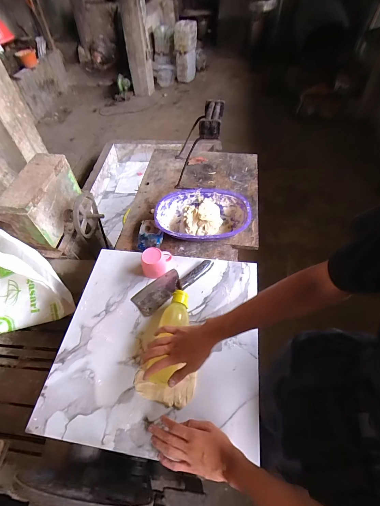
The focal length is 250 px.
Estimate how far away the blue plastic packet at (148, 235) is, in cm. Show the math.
Edges: (144, 220), (144, 250)
True size ≈ 10.2 cm
Size in pixels = 250 - 220 = 30 px
Distance from the camera = focal length · true size / size in pixels = 250 · 10.2 / 30 = 85.0 cm
